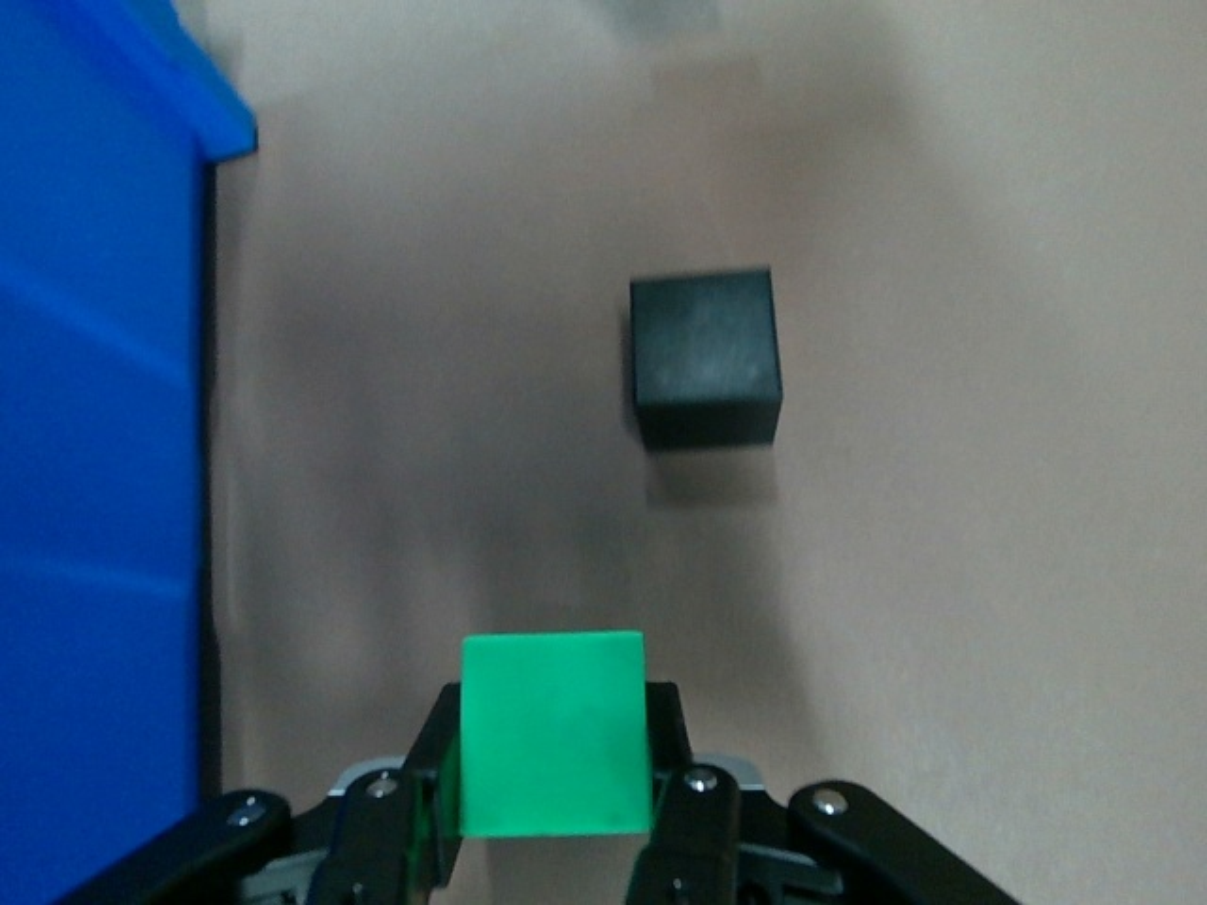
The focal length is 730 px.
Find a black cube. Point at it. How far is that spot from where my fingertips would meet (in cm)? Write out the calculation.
Where the fingertips would meet: at (559, 721), depth ≈ 16.4 cm
Black cube: at (706, 349), depth ≈ 16.8 cm
Ahead = object depth - fingertip depth = 16.8 - 16.4 = 0.4 cm
Right of the fingertips ≈ 3.3 cm
Down from the fingertips ≈ -8.4 cm
Total distance = √(ahead² + right² + down²) = √(0.4² + 3.3² + (-8.4)²) = 9.0 cm
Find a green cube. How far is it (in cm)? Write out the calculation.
Pixel: (555, 743)
Edge pixels: (551, 633), (557, 835)
Span in pixels = √((557 - 551)² + (835 - 633)²) = 202 px
True span ≈ 3.4 cm
Distance = focal length × true span / span in pixels = 730 × 3.4 / 202 = 12.3 cm
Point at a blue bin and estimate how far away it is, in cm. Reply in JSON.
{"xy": [119, 117], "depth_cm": 20.5}
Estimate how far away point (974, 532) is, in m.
0.184
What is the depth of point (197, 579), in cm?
20.7
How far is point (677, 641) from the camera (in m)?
0.186
